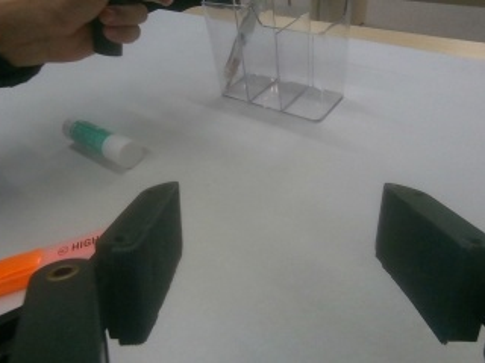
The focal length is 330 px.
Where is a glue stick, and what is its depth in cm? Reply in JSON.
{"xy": [114, 147], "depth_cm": 29.2}
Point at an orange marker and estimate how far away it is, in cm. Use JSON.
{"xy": [5, 276], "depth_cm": 21.6}
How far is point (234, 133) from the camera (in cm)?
32.4
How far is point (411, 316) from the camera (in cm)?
18.1
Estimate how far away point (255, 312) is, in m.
0.194
